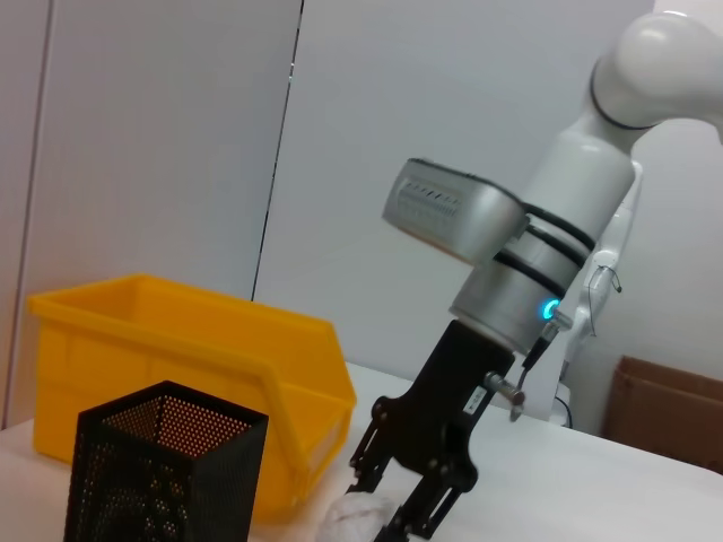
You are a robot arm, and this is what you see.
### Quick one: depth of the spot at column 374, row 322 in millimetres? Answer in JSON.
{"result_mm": 881}

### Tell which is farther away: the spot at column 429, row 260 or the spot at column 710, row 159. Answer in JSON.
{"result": "spot at column 710, row 159"}

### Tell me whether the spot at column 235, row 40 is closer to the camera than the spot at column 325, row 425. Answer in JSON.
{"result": false}

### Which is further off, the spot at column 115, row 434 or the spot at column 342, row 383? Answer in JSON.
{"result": "spot at column 342, row 383"}

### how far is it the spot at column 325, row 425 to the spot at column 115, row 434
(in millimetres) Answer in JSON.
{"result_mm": 207}

